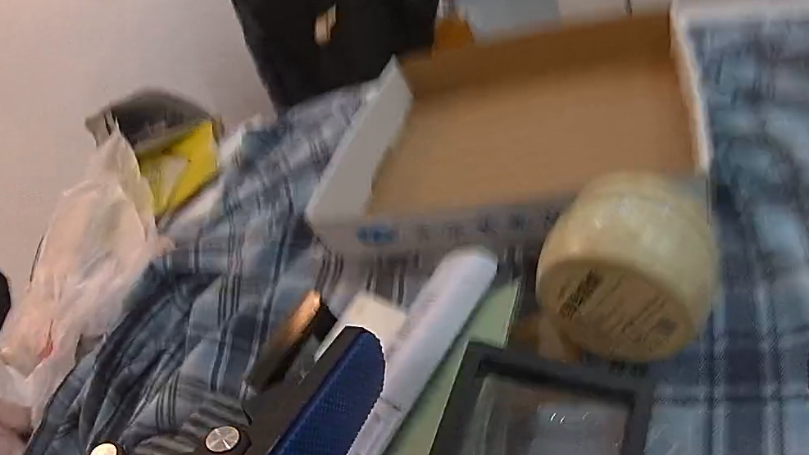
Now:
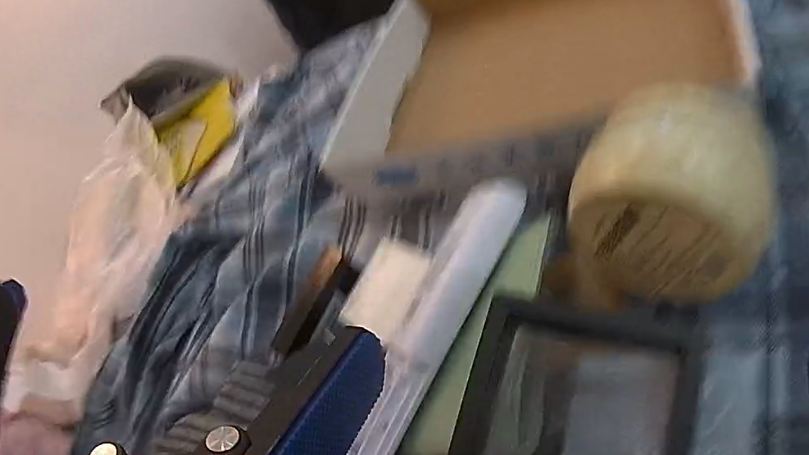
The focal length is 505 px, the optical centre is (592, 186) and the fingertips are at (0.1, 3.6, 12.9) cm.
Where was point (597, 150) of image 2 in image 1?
[564, 223]
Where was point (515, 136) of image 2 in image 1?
[490, 207]
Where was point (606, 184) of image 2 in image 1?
[572, 253]
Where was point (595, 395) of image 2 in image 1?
[552, 439]
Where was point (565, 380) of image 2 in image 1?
[526, 426]
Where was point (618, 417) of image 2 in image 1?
out of view
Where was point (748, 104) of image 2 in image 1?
[700, 192]
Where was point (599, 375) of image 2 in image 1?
[557, 421]
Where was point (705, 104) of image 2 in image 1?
[661, 190]
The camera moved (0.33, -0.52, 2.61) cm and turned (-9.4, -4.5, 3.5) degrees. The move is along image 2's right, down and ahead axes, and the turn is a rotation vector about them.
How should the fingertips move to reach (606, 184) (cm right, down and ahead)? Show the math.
Same point in image 1: (572, 253)
Lens distortion: small
Corrected for the turn = (572, 253) rotated by (9.4, 4.5, -3.5) degrees = (613, 170)
Parallax in y = 170 - 184 = -14 px
Pixels from centre = 170 - 186 = -16 px
Depth = (focal length * move down - pixels from centre * move ahead) / parallax = (505 * (-0.52) - (-16) * 2.61) / (-14) = (-262.6 - (-41.76)) / (-14) = -220.84 / (-14) = 15.8 cm
Right of the camera = (x - centre x) * depth / focal length = (606 - 592) * 15.8 / 505 = 0.4 cm
Down from the camera = (y - centre y) * depth / focal length = (184 - 186) * 15.8 / 505 = -0.1 cm
From the fingertips = (right, down, depth) - fingertips = (0.4, -0.1, 15.8) - (0.1, 3.6, 12.9) = (0.3, -3.7, 2.9) cm
Is that point where the fingertips would close? no
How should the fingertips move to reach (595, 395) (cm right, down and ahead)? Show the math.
Same point in image 1: (552, 439)
Lens distortion: too large to triangulate
Depth ~ 16.5 cm
Right of the camera ~ 0.1 cm
Down from the camera ~ 7.3 cm
From the fingertips = (right, down, depth) - fingertips = (0.1, 7.3, 16.5) - (0.1, 3.6, 12.9) = (0.0, 3.7, 3.6) cm
Is that point where the fingertips would close? no
